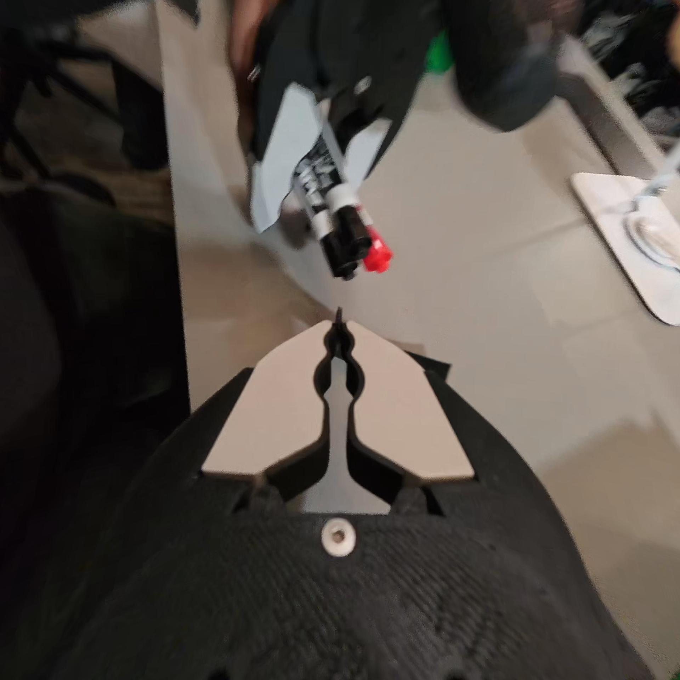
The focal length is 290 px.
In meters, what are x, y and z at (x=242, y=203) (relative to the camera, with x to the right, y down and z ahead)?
(-0.080, -0.112, 0.234)

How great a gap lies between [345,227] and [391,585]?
0.151 metres

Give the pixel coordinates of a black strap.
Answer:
(436, 366)

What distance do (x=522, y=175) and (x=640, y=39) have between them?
200.0 centimetres

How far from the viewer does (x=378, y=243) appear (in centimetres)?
16.9

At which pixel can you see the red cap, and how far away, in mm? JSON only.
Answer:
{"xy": [377, 254], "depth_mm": 166}

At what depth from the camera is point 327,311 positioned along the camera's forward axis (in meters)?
0.219

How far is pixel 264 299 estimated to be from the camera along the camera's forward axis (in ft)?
0.688

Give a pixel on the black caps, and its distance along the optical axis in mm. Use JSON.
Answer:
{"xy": [342, 243], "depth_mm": 162}

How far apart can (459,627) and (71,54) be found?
1667 millimetres

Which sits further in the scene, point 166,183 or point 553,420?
point 166,183

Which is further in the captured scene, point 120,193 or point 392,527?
point 120,193

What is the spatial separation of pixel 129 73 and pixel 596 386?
1299 mm

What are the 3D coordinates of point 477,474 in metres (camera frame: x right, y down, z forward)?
(0.032, 0.031, 0.066)

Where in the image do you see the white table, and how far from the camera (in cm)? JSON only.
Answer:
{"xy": [478, 294], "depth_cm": 26.6}

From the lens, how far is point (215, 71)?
0.916ft

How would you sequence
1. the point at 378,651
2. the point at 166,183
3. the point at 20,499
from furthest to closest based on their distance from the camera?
1. the point at 166,183
2. the point at 20,499
3. the point at 378,651

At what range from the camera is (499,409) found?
22.6 cm

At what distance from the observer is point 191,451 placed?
6.9 cm

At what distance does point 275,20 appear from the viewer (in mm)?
116

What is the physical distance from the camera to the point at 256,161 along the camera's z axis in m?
0.158
